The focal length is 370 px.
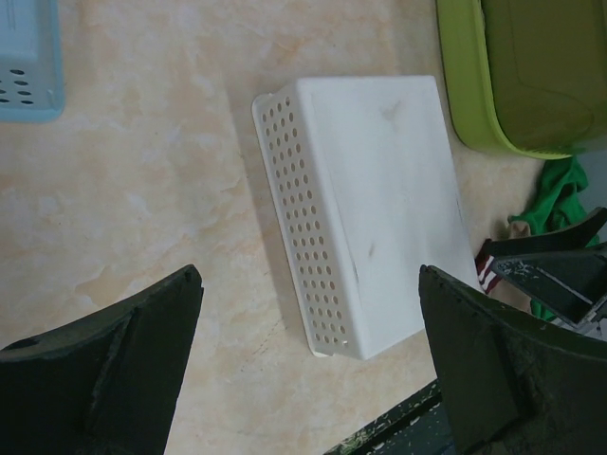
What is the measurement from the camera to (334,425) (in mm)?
416

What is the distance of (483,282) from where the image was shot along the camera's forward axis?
0.56 m

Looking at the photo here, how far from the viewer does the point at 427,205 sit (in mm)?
399

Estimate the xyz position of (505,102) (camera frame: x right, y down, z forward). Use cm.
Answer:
(25.6, -16.2, 47.5)

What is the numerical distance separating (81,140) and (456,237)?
0.39m

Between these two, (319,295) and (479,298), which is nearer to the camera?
(479,298)

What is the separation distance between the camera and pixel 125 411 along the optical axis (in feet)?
0.29

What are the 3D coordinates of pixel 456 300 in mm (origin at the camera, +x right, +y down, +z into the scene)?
(44, 21, 108)

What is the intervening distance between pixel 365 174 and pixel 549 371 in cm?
30.1

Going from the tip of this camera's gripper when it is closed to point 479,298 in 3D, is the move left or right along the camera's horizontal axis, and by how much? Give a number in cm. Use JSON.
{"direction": "right", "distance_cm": 4.8}

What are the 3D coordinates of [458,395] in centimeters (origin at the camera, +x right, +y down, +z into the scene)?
(4.4, 4.9, 10.8)

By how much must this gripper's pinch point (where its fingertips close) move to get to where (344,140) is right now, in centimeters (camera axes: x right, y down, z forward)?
(3.3, -10.1, 19.8)

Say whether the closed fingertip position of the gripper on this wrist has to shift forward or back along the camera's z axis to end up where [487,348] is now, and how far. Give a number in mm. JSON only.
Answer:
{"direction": "back", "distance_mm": 60}

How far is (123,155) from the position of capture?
0.33 meters

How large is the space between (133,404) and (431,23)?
2.063 feet

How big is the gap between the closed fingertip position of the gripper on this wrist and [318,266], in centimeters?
22.1

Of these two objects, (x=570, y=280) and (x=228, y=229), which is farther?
(x=228, y=229)

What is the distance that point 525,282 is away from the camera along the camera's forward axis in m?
0.32

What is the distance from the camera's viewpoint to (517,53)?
45.4 centimetres

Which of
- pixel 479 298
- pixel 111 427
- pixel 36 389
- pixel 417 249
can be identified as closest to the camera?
pixel 36 389

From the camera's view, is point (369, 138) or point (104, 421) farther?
point (369, 138)

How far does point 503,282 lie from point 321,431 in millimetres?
365

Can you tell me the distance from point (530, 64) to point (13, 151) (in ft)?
1.77

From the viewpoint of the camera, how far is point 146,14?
34.4cm

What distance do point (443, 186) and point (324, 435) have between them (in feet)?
1.01

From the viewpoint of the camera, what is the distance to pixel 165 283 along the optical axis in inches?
4.79

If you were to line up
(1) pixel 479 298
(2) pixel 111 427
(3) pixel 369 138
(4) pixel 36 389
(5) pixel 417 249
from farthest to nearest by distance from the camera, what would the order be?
(5) pixel 417 249 > (3) pixel 369 138 > (1) pixel 479 298 > (2) pixel 111 427 > (4) pixel 36 389
